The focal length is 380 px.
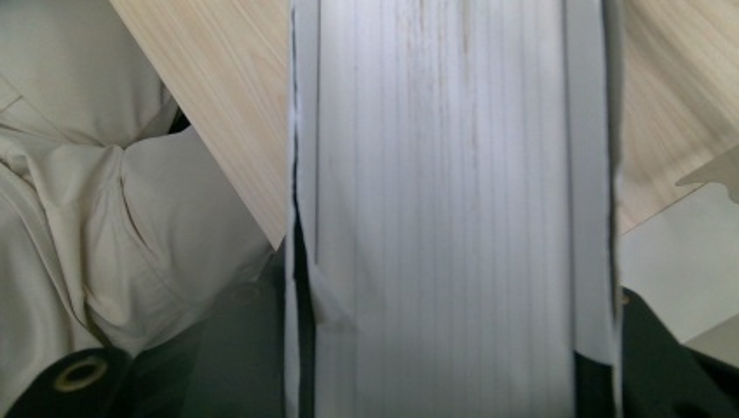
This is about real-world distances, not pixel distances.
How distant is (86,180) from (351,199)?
41.8 cm

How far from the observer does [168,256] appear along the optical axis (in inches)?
14.27

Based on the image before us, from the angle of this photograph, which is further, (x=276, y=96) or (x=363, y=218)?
(x=276, y=96)

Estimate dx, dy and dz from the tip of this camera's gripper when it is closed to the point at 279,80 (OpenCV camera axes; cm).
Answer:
(-7.7, -10.7, 17.7)

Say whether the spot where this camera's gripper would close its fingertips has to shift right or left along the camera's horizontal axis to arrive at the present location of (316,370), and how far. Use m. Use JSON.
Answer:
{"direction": "left", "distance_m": 0.018}

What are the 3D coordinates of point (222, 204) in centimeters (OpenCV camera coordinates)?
(-14.3, -0.5, 37.1)

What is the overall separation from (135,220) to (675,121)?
1.503ft

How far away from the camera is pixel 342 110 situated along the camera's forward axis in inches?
2.63

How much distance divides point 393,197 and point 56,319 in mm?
425

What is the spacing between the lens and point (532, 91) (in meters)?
0.064

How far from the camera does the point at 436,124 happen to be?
0.215 ft

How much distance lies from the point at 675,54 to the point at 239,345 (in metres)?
0.334

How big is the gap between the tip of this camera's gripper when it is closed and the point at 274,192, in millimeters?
196

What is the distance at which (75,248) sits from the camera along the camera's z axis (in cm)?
35.9

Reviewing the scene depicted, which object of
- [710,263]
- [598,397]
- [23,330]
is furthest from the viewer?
[23,330]

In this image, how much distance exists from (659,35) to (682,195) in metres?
0.113

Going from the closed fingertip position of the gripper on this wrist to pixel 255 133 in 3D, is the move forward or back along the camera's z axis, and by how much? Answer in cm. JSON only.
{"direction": "forward", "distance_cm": 17.9}

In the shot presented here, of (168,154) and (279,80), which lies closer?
(279,80)

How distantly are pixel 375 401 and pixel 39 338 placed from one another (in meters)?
0.423

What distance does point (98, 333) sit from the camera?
375 millimetres

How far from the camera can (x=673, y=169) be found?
262mm

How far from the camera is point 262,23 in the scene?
0.953ft

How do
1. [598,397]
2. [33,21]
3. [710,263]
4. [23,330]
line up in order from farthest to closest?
[33,21]
[23,330]
[710,263]
[598,397]

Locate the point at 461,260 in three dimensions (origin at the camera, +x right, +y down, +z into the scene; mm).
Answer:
(16, 9, 66)

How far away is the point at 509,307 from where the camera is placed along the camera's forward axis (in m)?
0.065

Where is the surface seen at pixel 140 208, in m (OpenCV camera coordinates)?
(-0.222, -0.002, 0.366)

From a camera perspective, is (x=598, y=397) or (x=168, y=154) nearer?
(x=598, y=397)
